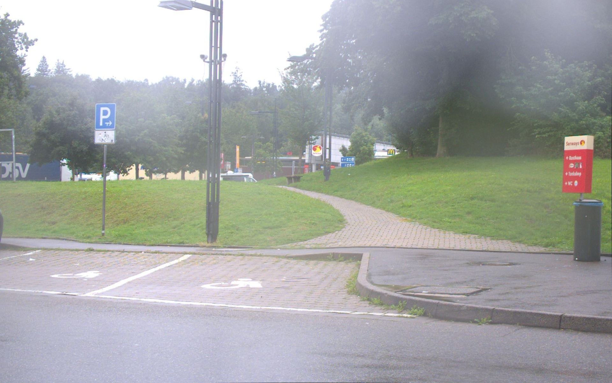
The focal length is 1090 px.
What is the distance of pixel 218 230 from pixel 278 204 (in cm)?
436

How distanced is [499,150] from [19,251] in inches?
1174

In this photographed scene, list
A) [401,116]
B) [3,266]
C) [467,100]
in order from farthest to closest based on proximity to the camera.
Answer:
[401,116]
[467,100]
[3,266]

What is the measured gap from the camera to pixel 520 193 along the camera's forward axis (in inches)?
1160

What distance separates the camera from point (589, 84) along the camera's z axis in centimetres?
4048

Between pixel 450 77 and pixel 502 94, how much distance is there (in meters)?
3.53

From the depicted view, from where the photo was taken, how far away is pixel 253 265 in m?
18.6

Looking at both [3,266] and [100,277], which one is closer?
[100,277]

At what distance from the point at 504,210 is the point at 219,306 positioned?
1526 centimetres

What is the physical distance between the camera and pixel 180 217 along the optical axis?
2728 centimetres

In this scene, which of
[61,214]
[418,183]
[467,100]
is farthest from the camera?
[467,100]

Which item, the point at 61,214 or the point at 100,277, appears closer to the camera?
the point at 100,277

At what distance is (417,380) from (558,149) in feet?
113

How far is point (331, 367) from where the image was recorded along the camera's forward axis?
8722mm

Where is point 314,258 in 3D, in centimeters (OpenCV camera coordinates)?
(19, 124, 1940)

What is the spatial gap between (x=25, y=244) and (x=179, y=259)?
4916 mm

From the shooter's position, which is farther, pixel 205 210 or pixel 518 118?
pixel 518 118

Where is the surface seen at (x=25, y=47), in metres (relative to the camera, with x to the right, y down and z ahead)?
(-14.09, -7.03, 55.26)

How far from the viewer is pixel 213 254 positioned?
20587mm

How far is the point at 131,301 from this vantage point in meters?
14.2

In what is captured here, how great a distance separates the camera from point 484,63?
50825 mm

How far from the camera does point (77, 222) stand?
28.7 metres

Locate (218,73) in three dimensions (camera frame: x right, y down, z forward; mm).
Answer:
(-1821, -2417, 23304)
